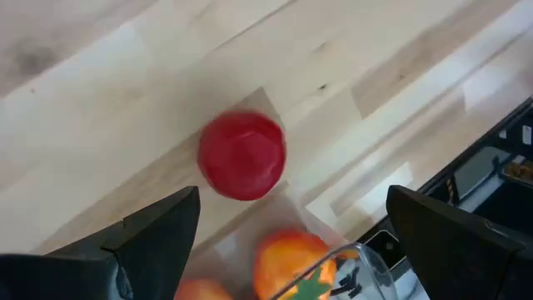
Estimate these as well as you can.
Considering only the image's vertical axis, the way the orange tomato at (293, 248) lies from the red fruit at (241, 151) is down.
The sideways direction that takes the gripper toward the red fruit at (241, 151) is left.
